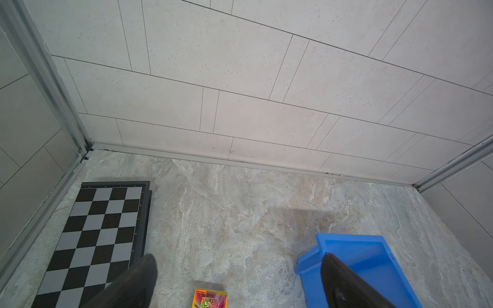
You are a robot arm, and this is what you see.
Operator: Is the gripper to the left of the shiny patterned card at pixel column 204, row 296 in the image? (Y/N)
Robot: N
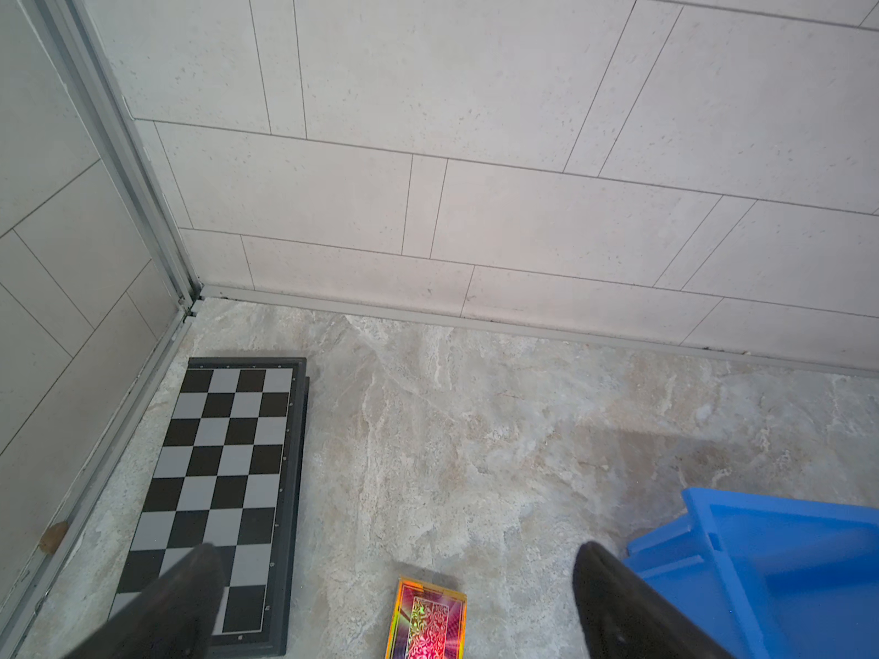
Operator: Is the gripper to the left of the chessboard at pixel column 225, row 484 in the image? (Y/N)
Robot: N
